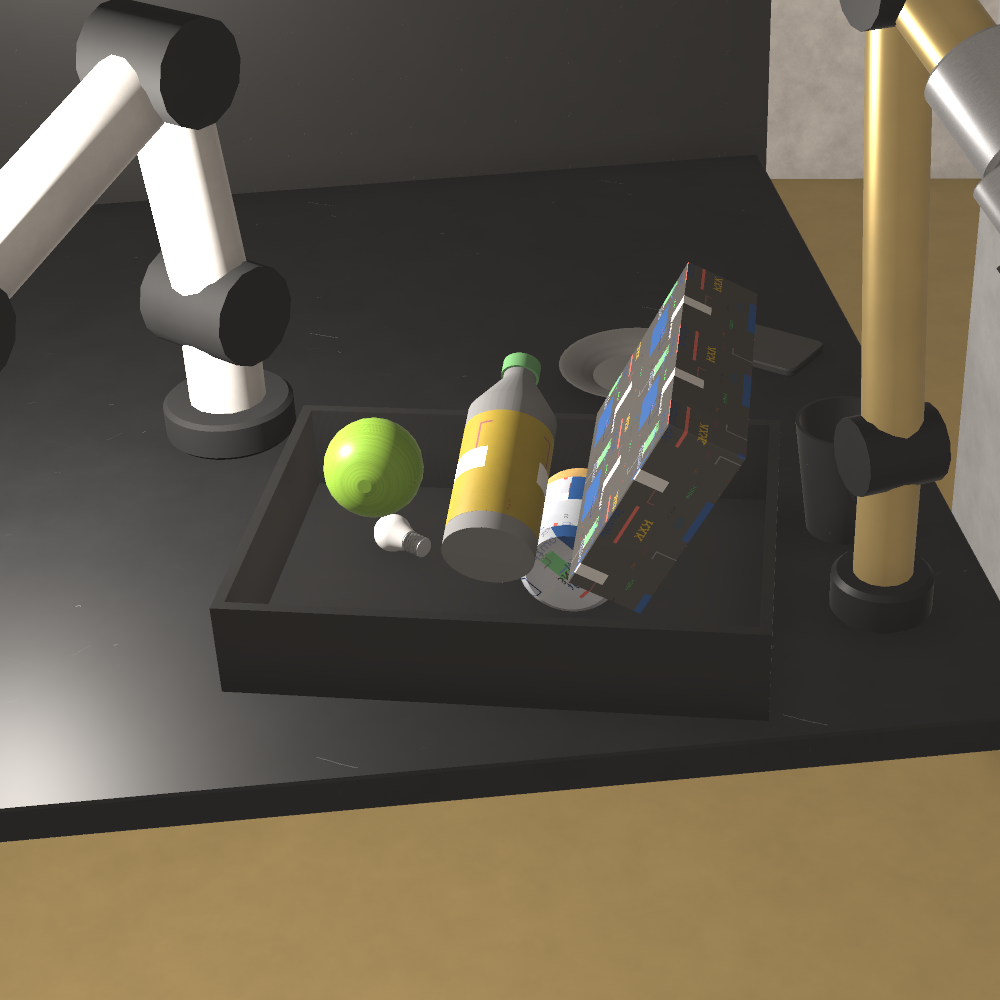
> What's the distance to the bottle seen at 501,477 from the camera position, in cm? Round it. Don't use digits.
one hundred forty-three centimetres
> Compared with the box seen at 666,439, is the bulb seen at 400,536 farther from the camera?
yes
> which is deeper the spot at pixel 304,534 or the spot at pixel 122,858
the spot at pixel 122,858
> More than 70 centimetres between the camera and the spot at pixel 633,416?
yes
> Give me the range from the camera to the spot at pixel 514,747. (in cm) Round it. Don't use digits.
one hundred thirty-six centimetres
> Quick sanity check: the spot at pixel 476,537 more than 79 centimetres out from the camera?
yes
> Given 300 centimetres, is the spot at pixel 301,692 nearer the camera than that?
yes
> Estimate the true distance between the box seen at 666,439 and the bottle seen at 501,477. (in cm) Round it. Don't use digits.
sixteen centimetres
